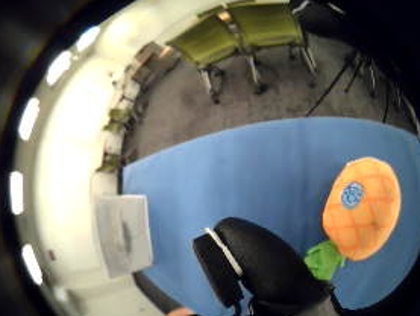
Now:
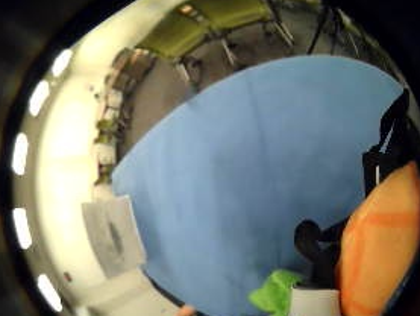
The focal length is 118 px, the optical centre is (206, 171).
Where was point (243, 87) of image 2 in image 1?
[296, 137]
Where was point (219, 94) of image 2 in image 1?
[274, 136]
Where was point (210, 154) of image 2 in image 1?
[258, 185]
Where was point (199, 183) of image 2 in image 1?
[242, 206]
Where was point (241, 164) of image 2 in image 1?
[284, 199]
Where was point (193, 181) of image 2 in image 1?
[236, 204]
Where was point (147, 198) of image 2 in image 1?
[173, 206]
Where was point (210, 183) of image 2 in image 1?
[253, 208]
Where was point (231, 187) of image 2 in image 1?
[272, 215]
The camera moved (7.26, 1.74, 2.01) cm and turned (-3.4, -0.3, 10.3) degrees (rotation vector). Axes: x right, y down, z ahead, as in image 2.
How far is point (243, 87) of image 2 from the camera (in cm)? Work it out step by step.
Same point in image 1: (296, 137)
Lens distortion: too large to triangulate
Depth by eye ≈ 11.0 cm
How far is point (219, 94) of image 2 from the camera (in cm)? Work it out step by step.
Same point in image 1: (274, 136)
Lens distortion: too large to triangulate
Depth by eye ≈ 12.9 cm
